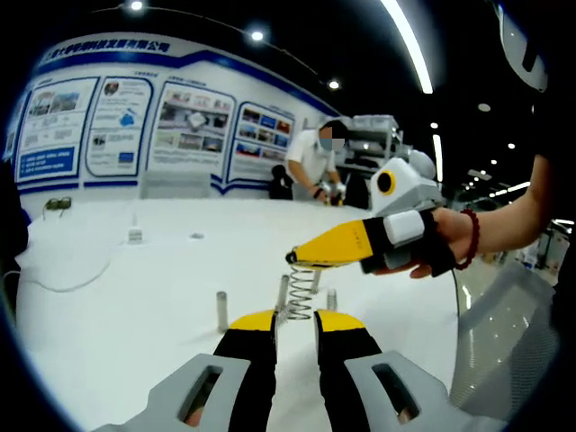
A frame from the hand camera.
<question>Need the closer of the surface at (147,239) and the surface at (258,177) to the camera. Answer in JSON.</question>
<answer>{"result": "surface at (147,239)"}</answer>
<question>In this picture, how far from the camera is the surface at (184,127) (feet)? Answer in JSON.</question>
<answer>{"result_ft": 5.5}</answer>
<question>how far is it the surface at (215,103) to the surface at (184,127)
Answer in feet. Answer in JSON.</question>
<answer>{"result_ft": 1.5}</answer>
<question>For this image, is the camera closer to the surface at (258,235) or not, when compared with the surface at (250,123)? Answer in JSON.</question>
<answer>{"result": true}</answer>
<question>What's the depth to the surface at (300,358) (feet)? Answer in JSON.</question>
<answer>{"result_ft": 0.6}</answer>
